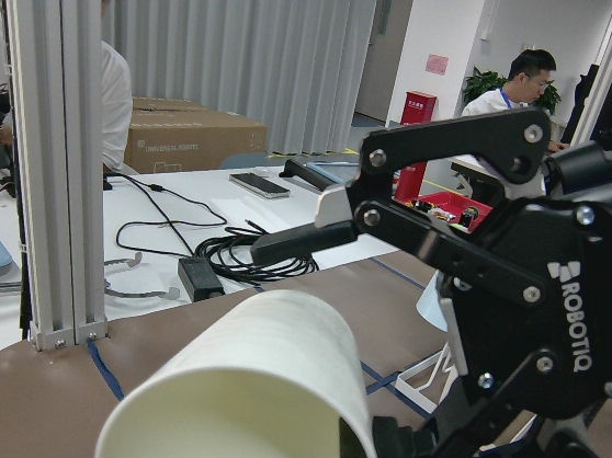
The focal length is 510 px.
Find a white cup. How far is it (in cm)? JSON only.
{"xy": [239, 415], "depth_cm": 18.7}
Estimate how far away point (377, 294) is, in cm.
75.4
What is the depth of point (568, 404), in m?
0.18
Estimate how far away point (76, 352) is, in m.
0.51
